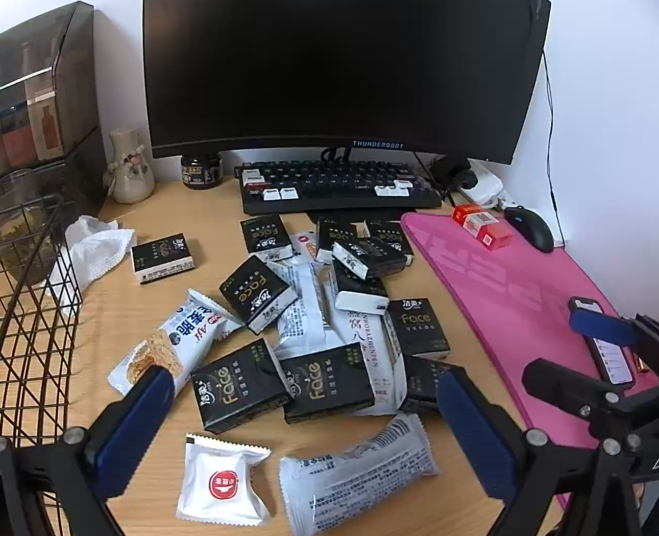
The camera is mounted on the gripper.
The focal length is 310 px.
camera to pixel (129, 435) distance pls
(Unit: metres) 0.065 metres from the camera.
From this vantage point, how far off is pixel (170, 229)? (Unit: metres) 0.358 metres, roughly.
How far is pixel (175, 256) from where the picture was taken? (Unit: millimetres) Looks like 292 millimetres.
